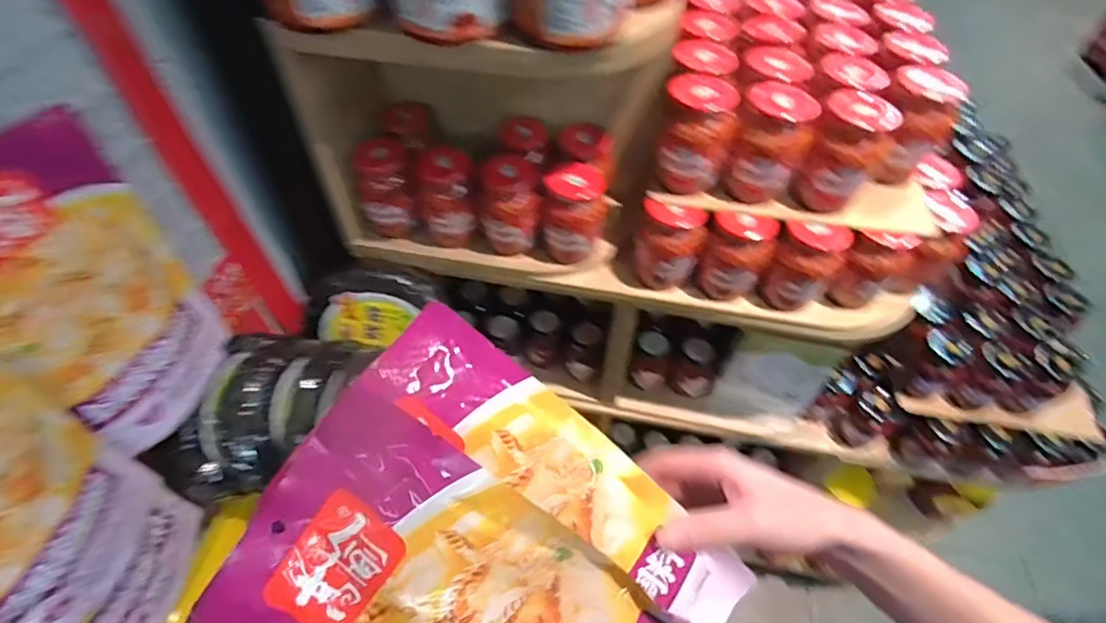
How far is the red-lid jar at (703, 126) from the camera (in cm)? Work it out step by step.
Endpoints: (705, 74), (687, 194)
Actual size ≈ 14.2 cm
Apparent size = sqrt((705 - 687)^2 + (194 - 74)^2) = 121 px
Focal length ≈ 550 px
Depth = focal length * actual size / apparent size = 550 * 14.2 / 121 = 64.5 cm
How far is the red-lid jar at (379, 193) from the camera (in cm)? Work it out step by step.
Endpoints: (377, 136), (389, 237)
Actual size ≈ 13.6 cm
Apparent size = sqrt((389 - 377)^2 + (237 - 136)^2) = 102 px
Depth = focal length * actual size / apparent size = 550 * 13.6 / 102 = 73.3 cm
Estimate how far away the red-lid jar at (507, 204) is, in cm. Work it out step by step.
Endpoints: (509, 153), (509, 256)
Actual size ≈ 13.4 cm
Apparent size = 256 - 153 = 103 px
Depth = focal length * actual size / apparent size = 550 * 13.4 / 103 = 71.6 cm
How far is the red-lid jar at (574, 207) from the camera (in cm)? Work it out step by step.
Endpoints: (575, 161), (574, 264)
Actual size ≈ 13.3 cm
Apparent size = sqrt((575 - 574)^2 + (264 - 161)^2) = 103 px
Depth = focal length * actual size / apparent size = 550 * 13.3 / 103 = 71.0 cm
